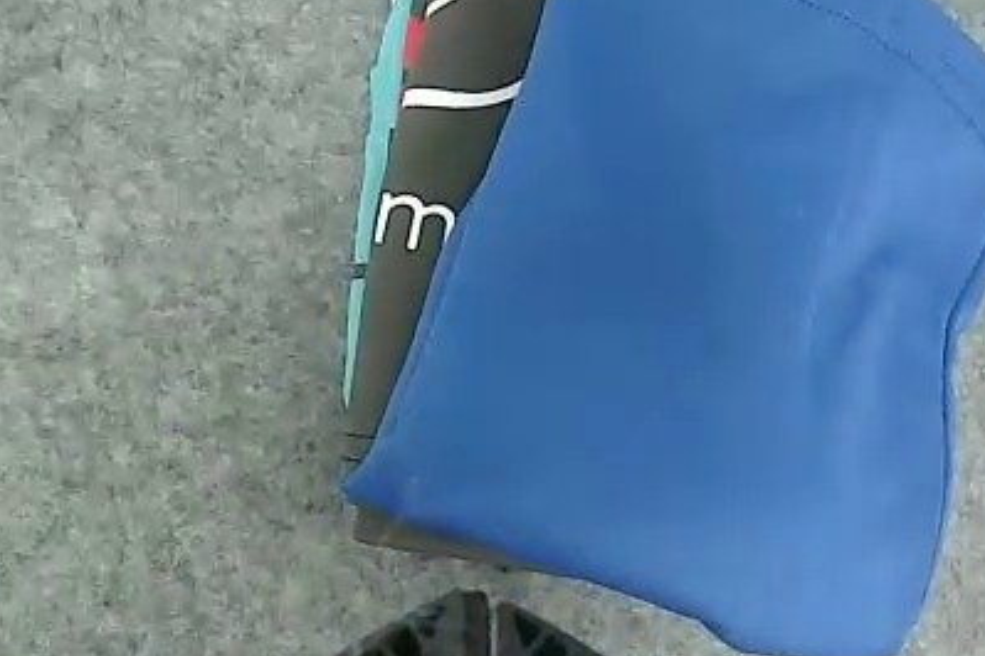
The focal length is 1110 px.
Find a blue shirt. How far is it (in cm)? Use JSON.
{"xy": [719, 270], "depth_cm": 26.7}
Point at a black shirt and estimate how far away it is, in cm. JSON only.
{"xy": [470, 53], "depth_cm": 27.8}
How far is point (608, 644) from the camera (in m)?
0.33
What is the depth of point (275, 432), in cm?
30.6
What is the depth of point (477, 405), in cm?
25.7
